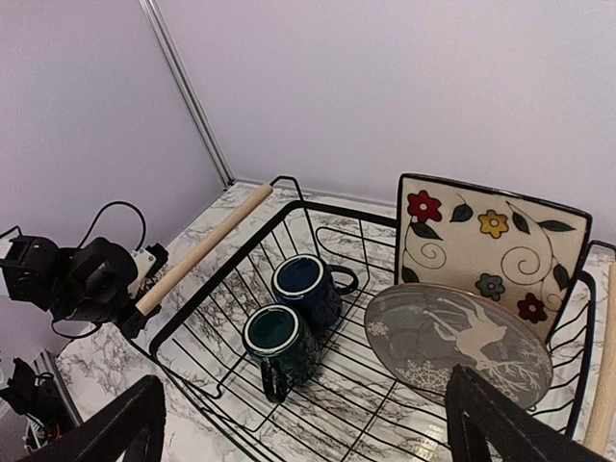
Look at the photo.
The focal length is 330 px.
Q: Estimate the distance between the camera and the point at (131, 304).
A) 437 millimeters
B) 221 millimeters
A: A) 437 millimeters
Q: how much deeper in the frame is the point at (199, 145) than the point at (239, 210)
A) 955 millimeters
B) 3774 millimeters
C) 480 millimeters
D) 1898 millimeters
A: C) 480 millimeters
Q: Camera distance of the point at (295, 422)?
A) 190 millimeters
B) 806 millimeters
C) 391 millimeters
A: C) 391 millimeters
